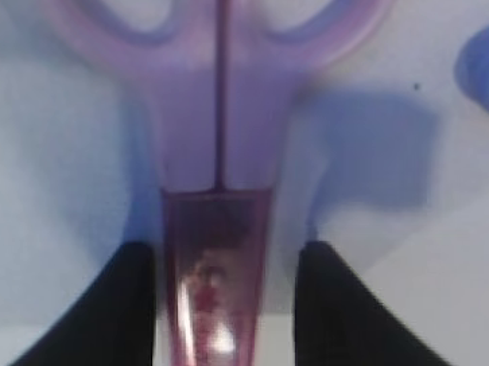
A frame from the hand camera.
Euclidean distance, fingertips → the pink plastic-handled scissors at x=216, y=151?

approx. 3.3 centimeters

